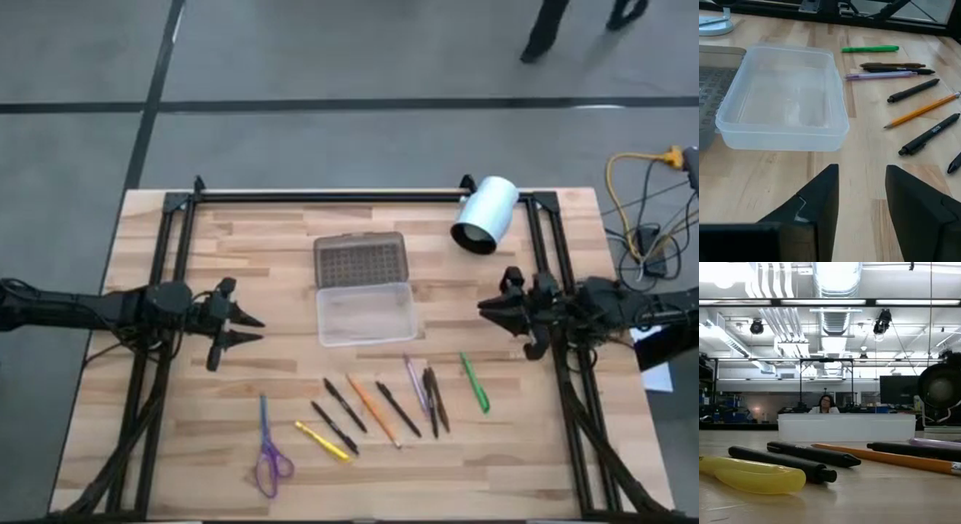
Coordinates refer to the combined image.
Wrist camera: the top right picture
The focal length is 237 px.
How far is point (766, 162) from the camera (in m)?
0.256
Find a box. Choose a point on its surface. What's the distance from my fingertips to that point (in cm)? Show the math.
Where the fingertips would meet: at (863, 174), depth ≈ 11.0 cm
Box: at (785, 98), depth ≈ 34.4 cm
Ahead = object depth - fingertip depth = 34.4 - 11.0 = 23.4 cm
Right of the fingertips ≈ -9.2 cm
Down from the fingertips ≈ -7.0 cm
Total distance = √(ahead² + right² + down²) = √(23.4² + (-9.2)² + (-7.0)²) = 26.1 cm
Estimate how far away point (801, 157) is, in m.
0.267
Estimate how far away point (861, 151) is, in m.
0.286
